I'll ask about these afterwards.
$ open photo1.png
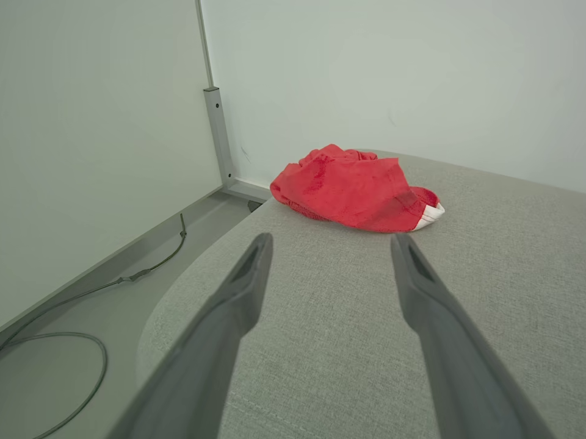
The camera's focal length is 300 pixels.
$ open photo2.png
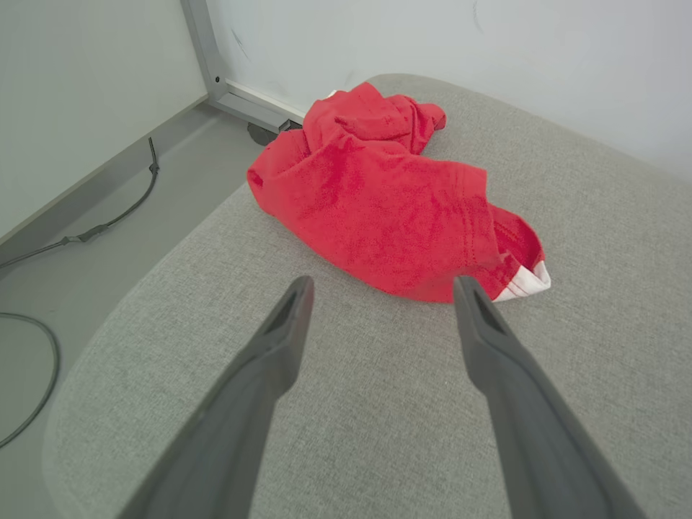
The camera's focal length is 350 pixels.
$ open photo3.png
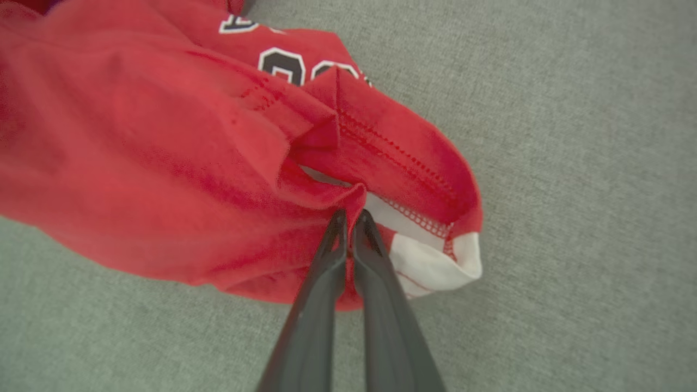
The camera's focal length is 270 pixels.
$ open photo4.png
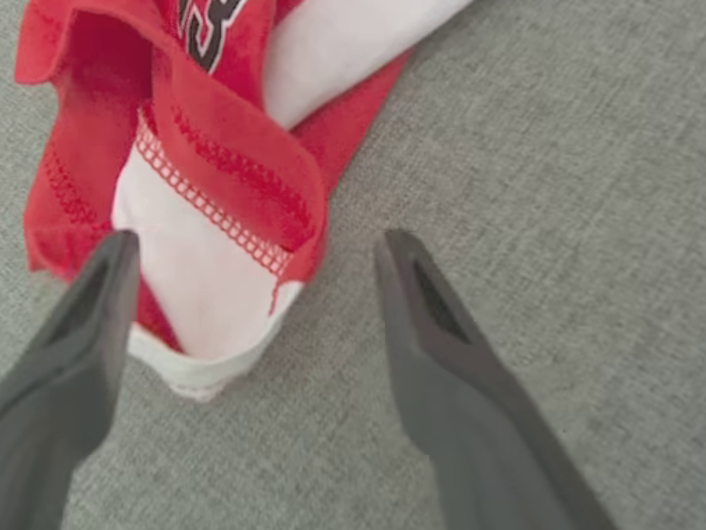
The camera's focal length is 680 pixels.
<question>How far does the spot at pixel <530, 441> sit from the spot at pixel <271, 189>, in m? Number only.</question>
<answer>0.067</answer>
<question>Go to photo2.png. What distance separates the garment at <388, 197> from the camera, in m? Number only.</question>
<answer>0.210</answer>
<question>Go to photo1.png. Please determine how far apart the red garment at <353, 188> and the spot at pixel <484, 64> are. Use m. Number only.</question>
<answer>0.435</answer>
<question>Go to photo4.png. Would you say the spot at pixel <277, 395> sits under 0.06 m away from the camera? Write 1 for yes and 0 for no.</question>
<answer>0</answer>
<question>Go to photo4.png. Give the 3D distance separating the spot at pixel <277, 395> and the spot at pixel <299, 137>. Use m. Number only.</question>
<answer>0.053</answer>
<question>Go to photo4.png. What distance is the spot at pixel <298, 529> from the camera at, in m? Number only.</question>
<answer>0.132</answer>
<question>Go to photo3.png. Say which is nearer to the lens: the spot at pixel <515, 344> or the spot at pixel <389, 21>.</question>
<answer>spot at pixel <515, 344></answer>
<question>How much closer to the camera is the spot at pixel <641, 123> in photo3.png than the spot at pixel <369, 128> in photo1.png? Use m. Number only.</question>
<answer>0.608</answer>
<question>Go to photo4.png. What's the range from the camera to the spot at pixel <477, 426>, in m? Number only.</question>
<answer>0.078</answer>
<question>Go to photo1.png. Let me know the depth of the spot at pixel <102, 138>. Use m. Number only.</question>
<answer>0.637</answer>
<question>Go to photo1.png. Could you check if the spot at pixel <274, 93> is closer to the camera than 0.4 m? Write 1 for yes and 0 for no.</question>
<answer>0</answer>
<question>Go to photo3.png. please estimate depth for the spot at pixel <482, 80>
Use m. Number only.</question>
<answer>0.103</answer>
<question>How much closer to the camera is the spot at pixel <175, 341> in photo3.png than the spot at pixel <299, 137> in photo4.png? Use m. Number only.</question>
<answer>0.040</answer>
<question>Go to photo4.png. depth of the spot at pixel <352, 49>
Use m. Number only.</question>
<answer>0.137</answer>
